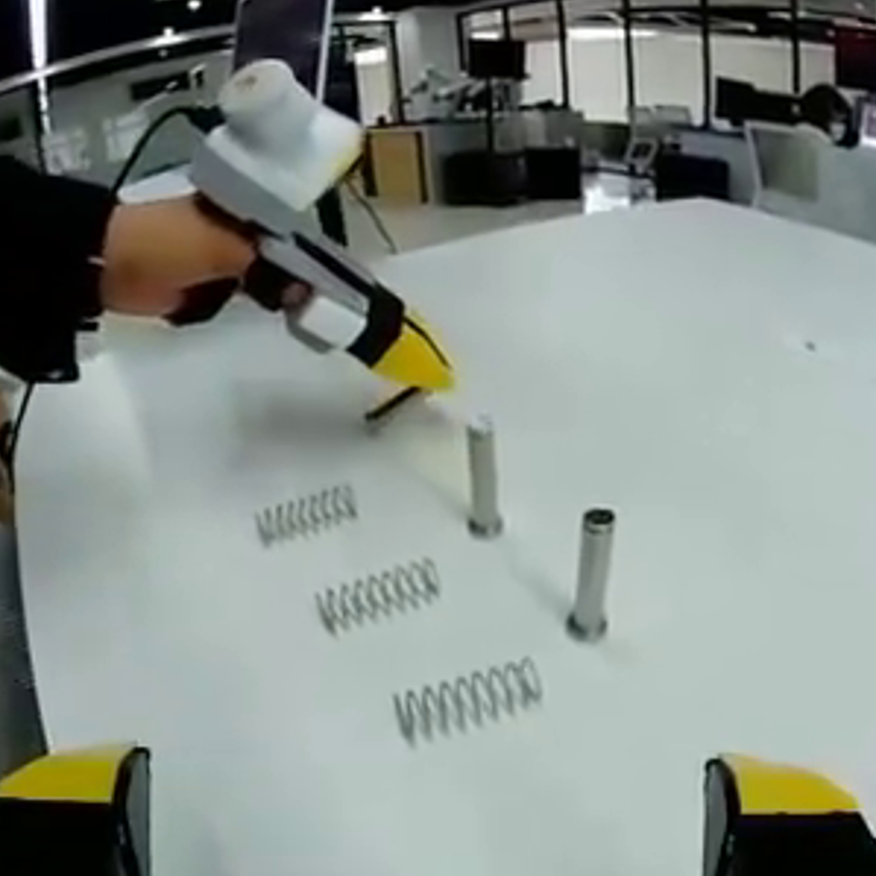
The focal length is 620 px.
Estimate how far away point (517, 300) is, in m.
0.562
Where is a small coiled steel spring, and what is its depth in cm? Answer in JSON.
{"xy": [326, 508], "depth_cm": 32.6}
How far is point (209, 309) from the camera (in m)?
0.319
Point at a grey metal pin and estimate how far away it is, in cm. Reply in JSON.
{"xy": [587, 619], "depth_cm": 23.4}
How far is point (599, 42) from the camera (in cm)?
459.8
